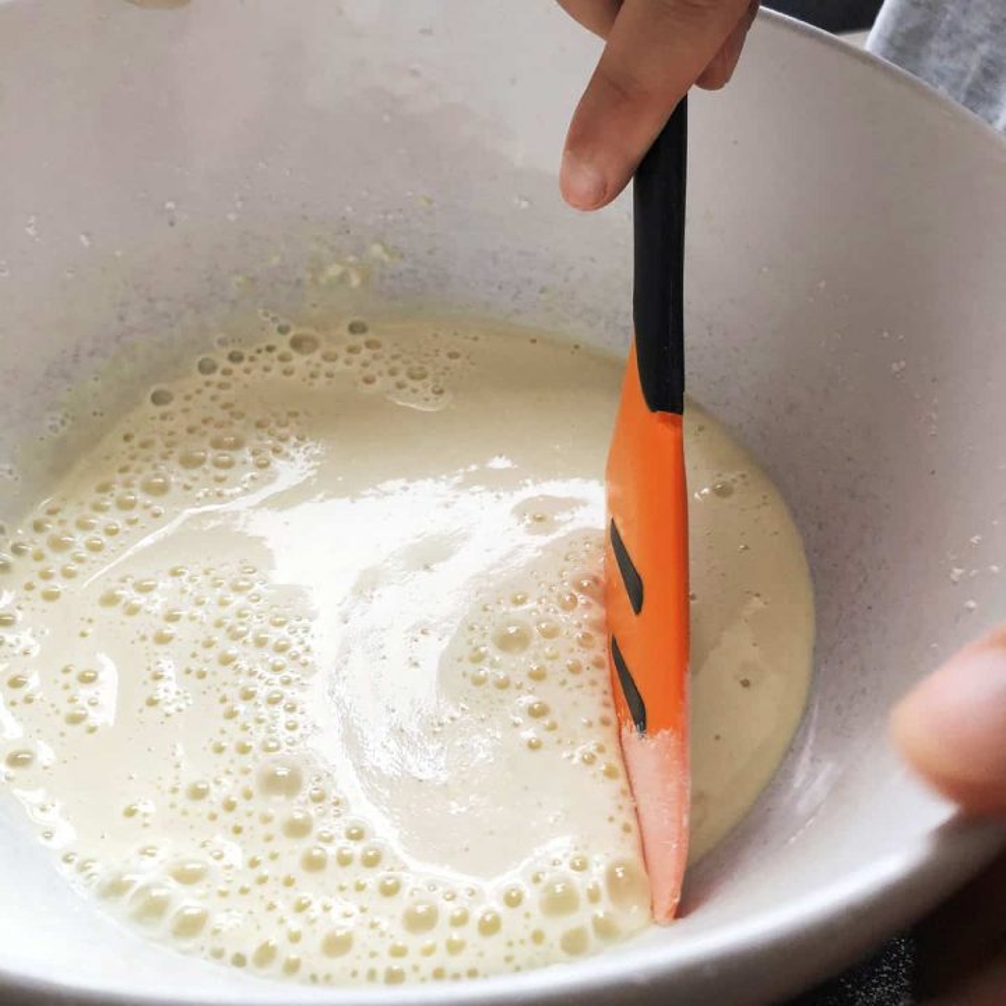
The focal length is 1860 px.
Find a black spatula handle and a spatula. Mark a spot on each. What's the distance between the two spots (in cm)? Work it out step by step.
Black spatula handle: pixel (661, 266), depth: about 38.7 cm
Spatula: pixel (655, 524), depth: about 39.1 cm
Offset across the image: about 5.4 cm
Depth offset = 39.1 - 38.7 = 0.4 cm
Total distance = sqrt(offset across the image^2 + depth offset^2) = sqrt(5.4^2 + 0.4^2) = 5.4 cm
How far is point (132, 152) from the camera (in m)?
0.455
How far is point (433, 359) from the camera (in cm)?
49.1
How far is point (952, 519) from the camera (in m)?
0.382
